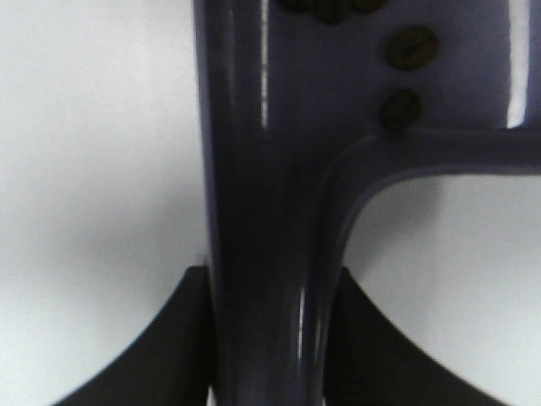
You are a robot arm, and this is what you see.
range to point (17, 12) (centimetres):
9.2
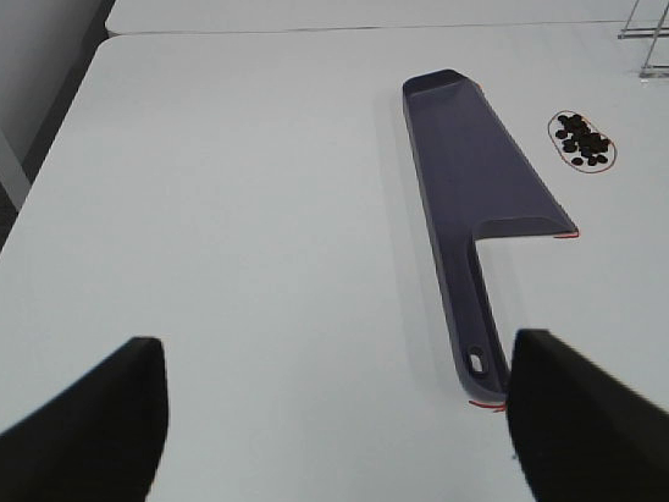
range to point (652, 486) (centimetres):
7.5
